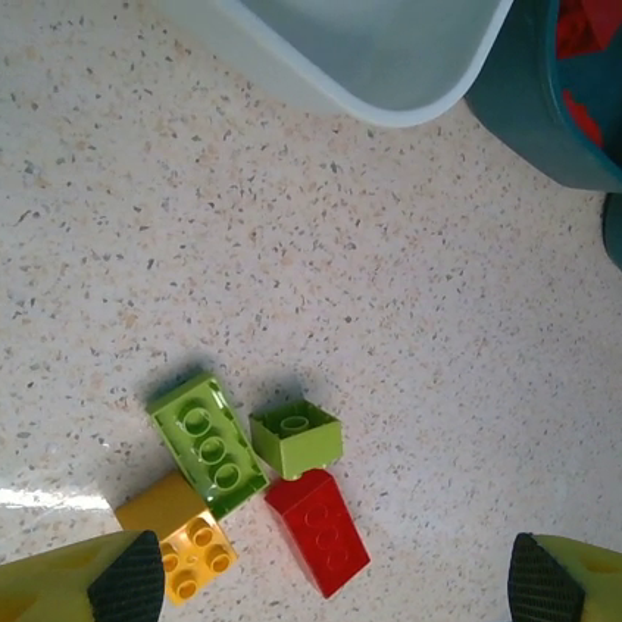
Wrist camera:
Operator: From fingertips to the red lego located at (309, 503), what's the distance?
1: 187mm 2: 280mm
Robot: 1
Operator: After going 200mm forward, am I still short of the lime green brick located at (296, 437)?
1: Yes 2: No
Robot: 2
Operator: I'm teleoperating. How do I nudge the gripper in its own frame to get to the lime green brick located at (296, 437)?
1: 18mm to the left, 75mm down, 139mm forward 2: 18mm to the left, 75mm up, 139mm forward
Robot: 1
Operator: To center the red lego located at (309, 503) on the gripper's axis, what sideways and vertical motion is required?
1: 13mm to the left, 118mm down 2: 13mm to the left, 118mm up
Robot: 1
